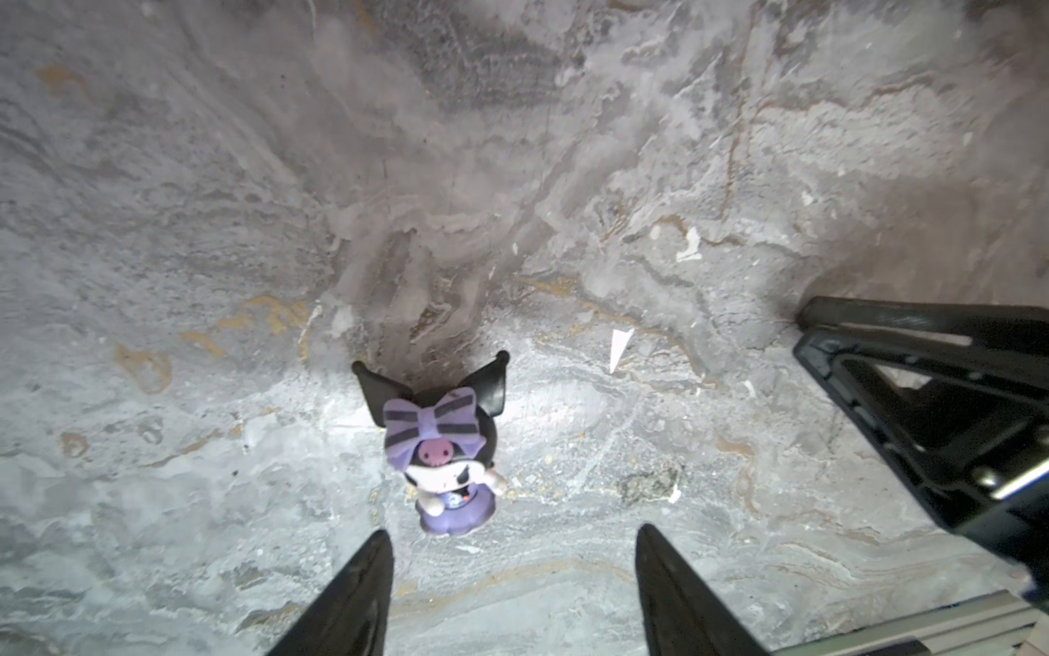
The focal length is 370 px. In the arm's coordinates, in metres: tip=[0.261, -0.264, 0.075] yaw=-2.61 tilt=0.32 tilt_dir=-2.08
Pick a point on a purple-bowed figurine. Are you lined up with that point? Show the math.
Purple-bowed figurine: pixel (443, 454)
Where the gripper would land: (490, 467)
Gap right in the picture ~ -0.015 m
Gap up in the picture ~ 0.010 m
Picture right, in the arm's axes = (cos(yaw), sin(yaw)) = (cos(-2.61), sin(-2.61)) = (-0.862, -0.507)
Picture up, in the arm's axes = (-sin(yaw), cos(yaw)) = (0.507, -0.862)
Move = gap right * picture right + gap up * picture up = -0.015 * (-0.862, -0.507) + 0.010 * (0.507, -0.862) = (0.018, -0.001) m
Goal = tip + move = (0.261, -0.264) + (0.018, -0.001) = (0.279, -0.265) m
Length of the move = sqrt(0.018**2 + (-0.001)**2) = 0.018 m
Lined up (within 0.02 m)? 0.018 < 0.02, so yes
